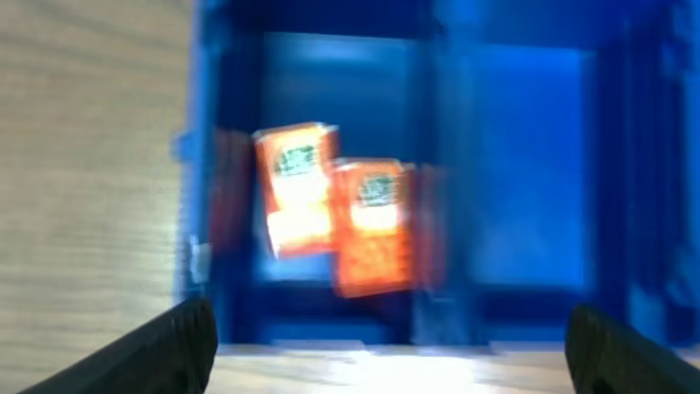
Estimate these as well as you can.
| lateral correction for the orange box at <294, 147> | Left |
| Cam view up-or-down from the gripper axis for the blue three-bin tray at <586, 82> | Up |
| sideways offset of the blue three-bin tray from fingertips | Right by 103 mm |
| forward reach from the jaw tips to the blue three-bin tray | 172 mm |
